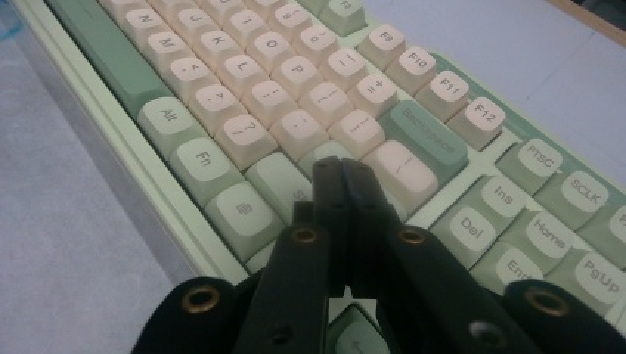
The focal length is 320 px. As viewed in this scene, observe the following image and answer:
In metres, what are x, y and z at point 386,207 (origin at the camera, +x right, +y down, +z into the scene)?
(0.018, 0.007, 0.077)

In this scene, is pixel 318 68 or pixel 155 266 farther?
pixel 318 68

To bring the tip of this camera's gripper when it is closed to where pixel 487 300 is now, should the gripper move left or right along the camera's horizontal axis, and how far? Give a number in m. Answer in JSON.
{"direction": "right", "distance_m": 0.021}

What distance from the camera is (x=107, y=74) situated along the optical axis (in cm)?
12.7

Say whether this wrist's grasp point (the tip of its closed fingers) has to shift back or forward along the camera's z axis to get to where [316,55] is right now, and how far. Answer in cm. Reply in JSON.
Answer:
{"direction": "forward", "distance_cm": 3.0}

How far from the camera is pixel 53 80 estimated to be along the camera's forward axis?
150 mm

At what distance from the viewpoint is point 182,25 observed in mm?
143

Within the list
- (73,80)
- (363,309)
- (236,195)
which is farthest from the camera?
(73,80)

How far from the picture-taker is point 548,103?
21.1cm

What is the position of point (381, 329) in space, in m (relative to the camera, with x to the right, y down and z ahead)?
(0.018, 0.039, 0.082)

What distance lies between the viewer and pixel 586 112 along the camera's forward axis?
21.4 centimetres

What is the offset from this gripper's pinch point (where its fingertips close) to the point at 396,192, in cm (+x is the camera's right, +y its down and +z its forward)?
(2.2, -0.1, 0.4)

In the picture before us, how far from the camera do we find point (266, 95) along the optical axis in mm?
127

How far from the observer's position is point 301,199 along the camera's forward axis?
0.305 feet

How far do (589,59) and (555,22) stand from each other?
4.7 cm

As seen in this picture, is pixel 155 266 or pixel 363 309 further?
pixel 155 266

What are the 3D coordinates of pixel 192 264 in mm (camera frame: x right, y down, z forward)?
(-39, 29, 104)

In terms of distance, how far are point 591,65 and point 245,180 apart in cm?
28.8

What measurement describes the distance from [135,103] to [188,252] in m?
0.06

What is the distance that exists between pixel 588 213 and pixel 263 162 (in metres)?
0.12

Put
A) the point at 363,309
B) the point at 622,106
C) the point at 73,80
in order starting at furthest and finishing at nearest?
the point at 622,106, the point at 73,80, the point at 363,309

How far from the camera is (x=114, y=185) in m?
0.13

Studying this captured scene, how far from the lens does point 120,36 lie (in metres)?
0.13

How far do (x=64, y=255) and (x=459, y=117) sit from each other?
0.16 meters

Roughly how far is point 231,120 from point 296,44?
0.05m

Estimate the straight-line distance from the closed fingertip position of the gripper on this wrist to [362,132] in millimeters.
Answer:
29

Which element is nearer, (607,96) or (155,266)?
(155,266)
